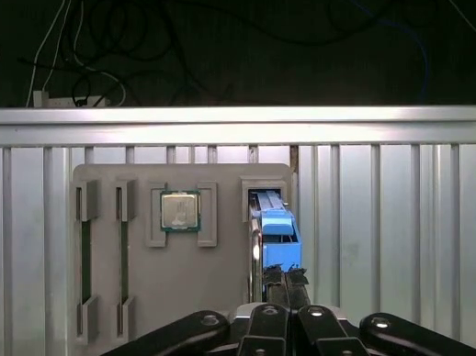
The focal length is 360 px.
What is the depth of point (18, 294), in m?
0.35
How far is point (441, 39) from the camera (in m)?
1.19
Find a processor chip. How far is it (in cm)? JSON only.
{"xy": [179, 214], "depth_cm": 33.2}
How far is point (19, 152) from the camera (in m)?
0.35
